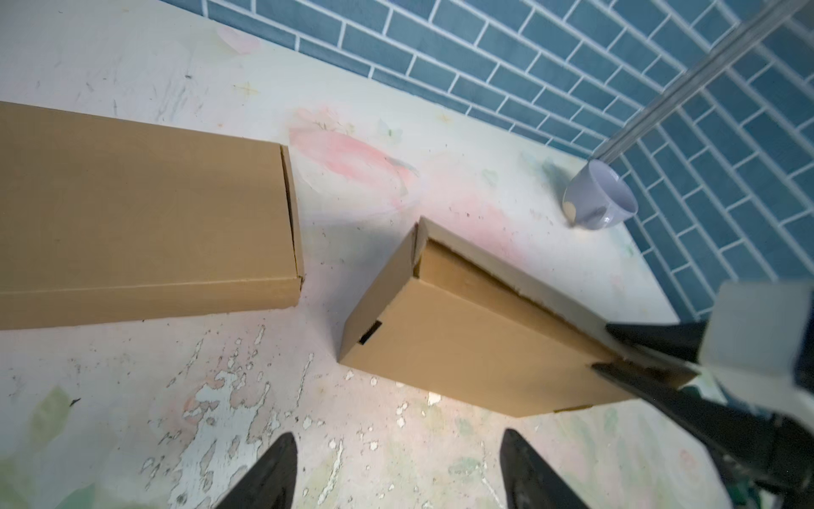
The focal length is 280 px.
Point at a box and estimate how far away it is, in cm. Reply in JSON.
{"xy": [148, 218], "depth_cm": 20.6}
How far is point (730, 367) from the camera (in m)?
0.14
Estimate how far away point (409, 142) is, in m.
0.45
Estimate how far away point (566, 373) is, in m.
0.21
